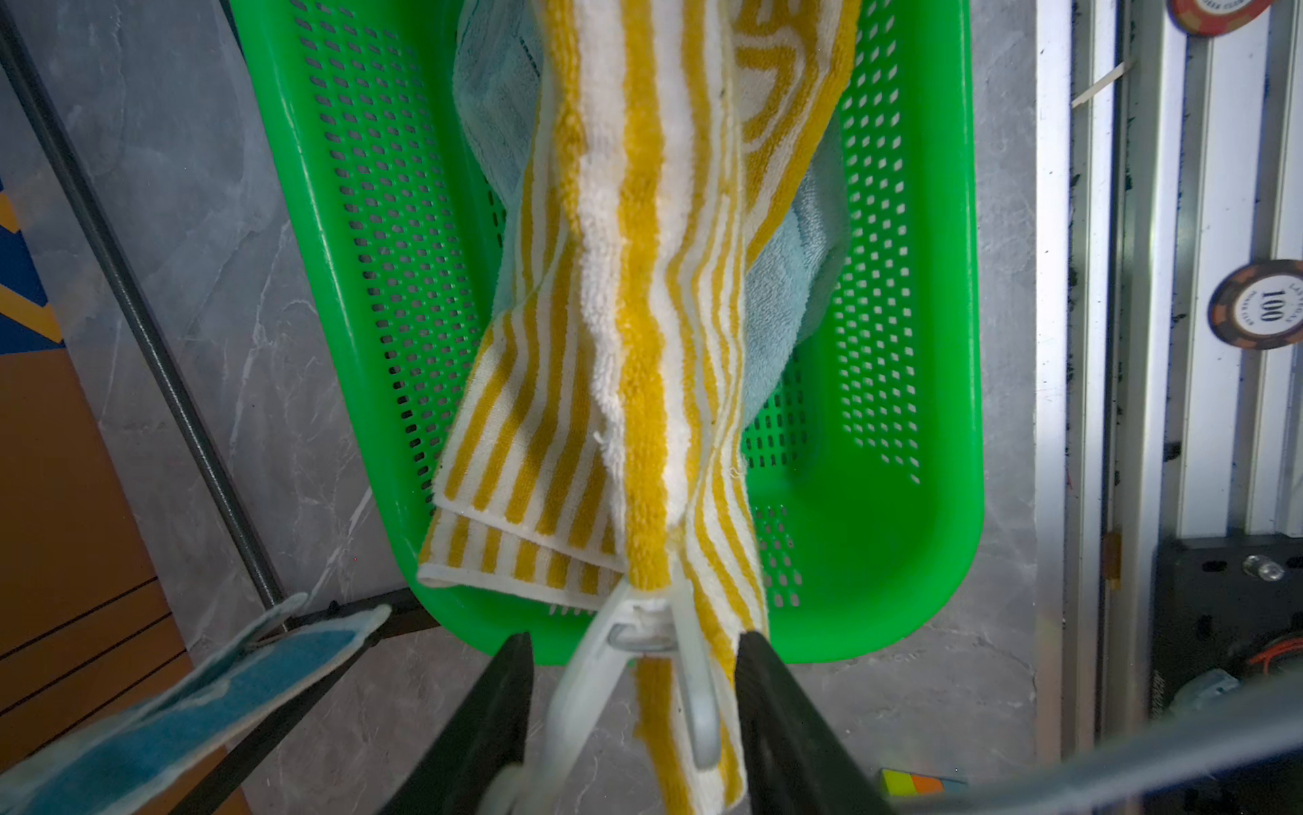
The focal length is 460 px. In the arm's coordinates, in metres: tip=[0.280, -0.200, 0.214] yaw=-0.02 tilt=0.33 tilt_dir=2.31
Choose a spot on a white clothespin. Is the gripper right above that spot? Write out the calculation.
White clothespin: at (635, 636)
Going straight down, the gripper lands at: (642, 647)
Gap right in the picture ≈ -0.001 m
Gap up in the picture ≈ 0.002 m
Picture right, in the arm's axes = (cos(yaw), sin(yaw)) = (cos(-0.02), sin(-0.02)) = (1.000, -0.020)
Picture up, in the arm's axes = (-sin(yaw), cos(yaw)) = (0.020, 1.000)
Move = gap right × picture right + gap up × picture up = -0.001 × (1.000, -0.020) + 0.002 × (0.020, 1.000) = (-0.001, 0.002) m
New position = tip + move = (0.280, -0.200) + (-0.001, 0.002) = (0.279, -0.198) m
Distance to move = √((-0.001)² + 0.002²) = 0.002 m
Lined up (within 0.02 m)? 0.002 < 0.02, so yes
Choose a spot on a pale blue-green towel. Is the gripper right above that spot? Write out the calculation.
Pale blue-green towel: at (782, 282)
Going straight down, the gripper lands at: (642, 647)
Gap right in the picture ≈ 0.034 m
Gap up in the picture ≈ 0.073 m
Picture right, in the arm's axes = (cos(yaw), sin(yaw)) = (cos(-0.02), sin(-0.02)) = (1.000, -0.020)
Picture up, in the arm's axes = (-sin(yaw), cos(yaw)) = (0.020, 1.000)
Move = gap right × picture right + gap up × picture up = 0.034 × (1.000, -0.020) + 0.073 × (0.020, 1.000) = (0.035, 0.072) m
New position = tip + move = (0.280, -0.200) + (0.035, 0.072) = (0.315, -0.128) m
Distance to move = √(0.035² + 0.072²) = 0.080 m
Lined up (within 0.02 m)? 0.080 ≥ 0.02, so no
